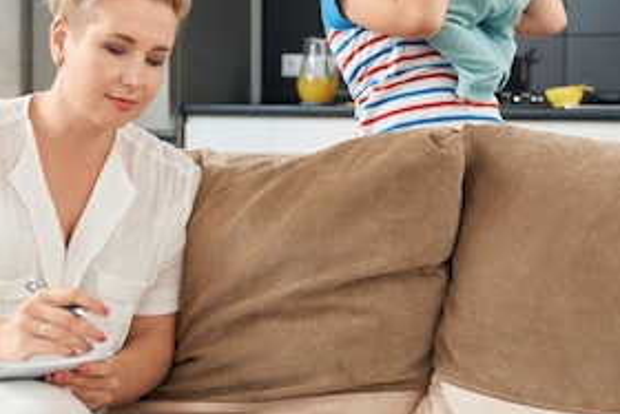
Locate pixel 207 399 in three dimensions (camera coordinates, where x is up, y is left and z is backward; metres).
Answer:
(-0.27, 0.15, -1.93)

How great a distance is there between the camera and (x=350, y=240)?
188cm

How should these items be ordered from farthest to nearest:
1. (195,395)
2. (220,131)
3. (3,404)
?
(220,131) > (195,395) > (3,404)

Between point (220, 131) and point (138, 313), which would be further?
point (220, 131)

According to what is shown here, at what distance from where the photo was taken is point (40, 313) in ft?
5.32

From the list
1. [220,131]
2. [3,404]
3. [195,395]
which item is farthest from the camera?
[220,131]

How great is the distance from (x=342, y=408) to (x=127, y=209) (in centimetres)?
41

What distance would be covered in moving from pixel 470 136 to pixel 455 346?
0.30 metres

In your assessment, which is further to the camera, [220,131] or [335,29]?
[220,131]

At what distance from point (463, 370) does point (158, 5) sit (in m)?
0.65

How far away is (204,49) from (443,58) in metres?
2.86

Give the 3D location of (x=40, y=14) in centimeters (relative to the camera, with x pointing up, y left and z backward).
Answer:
(71, 99, -495)

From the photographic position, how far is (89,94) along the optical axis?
1.83 metres

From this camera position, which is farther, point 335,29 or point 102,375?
point 335,29

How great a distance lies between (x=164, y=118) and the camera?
471 cm

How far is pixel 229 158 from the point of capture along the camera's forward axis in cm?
211

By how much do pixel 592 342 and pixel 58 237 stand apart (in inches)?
28.4

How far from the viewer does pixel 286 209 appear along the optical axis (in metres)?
1.94

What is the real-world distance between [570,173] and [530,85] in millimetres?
3073

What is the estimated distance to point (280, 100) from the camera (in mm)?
5312

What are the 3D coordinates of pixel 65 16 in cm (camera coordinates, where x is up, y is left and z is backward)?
(27, 34, -188)

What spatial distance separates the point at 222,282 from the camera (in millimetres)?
1937

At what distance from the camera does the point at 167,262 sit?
6.39ft
